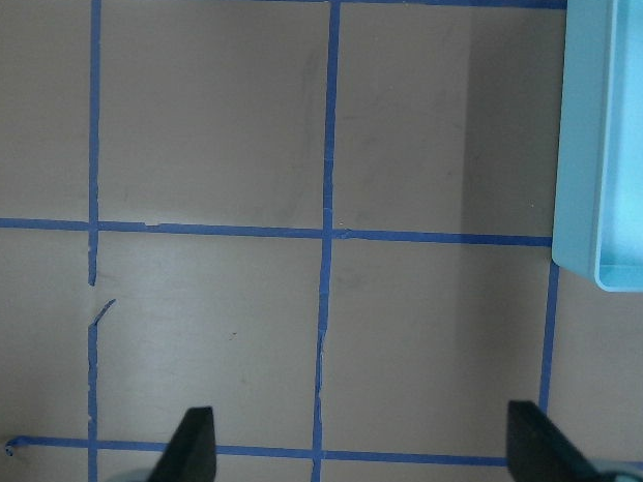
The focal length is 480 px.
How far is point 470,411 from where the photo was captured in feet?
1.699

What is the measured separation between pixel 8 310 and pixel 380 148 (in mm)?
437

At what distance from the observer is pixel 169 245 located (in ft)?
1.673

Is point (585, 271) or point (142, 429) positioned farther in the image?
point (142, 429)

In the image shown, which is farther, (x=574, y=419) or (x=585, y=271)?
(x=574, y=419)

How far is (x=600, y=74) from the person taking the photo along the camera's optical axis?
40.3cm

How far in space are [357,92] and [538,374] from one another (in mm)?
357

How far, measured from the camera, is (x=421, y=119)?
491 millimetres

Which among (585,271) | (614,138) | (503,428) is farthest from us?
(503,428)

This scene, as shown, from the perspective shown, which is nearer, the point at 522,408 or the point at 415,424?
the point at 522,408

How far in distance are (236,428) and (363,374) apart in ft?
0.499

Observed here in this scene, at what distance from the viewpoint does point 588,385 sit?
512mm

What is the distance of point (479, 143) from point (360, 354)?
255 millimetres

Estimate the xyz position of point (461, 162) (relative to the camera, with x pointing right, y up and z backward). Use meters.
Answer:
(0.145, 0.081, -0.494)

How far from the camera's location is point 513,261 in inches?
19.77

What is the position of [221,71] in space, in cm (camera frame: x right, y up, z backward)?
(-10.3, 17.4, -49.1)

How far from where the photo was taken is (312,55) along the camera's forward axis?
0.488 m

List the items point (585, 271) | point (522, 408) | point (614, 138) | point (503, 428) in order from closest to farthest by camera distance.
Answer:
point (522, 408)
point (585, 271)
point (614, 138)
point (503, 428)

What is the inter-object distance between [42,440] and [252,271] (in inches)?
11.96

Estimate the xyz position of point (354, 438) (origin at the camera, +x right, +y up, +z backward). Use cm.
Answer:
(3.6, -21.6, -52.4)

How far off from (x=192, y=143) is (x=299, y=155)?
0.113 meters

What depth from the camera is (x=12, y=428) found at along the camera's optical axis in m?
0.534

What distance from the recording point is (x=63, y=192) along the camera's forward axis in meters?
0.507
